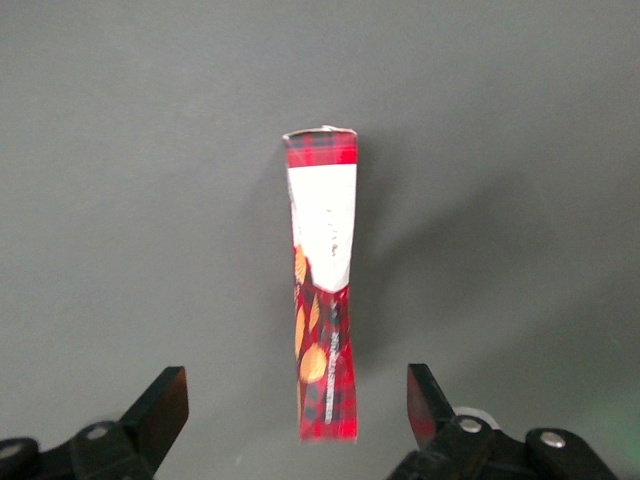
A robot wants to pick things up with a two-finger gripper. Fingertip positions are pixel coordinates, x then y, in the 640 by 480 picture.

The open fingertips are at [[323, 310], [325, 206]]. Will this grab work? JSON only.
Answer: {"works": false, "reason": "too_narrow"}

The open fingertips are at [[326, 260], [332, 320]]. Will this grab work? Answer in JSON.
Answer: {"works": false, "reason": "too_narrow"}

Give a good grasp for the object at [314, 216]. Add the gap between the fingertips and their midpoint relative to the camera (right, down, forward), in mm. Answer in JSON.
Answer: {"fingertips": [[296, 292], [362, 290]], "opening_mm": 44, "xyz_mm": [4, 31, 263]}

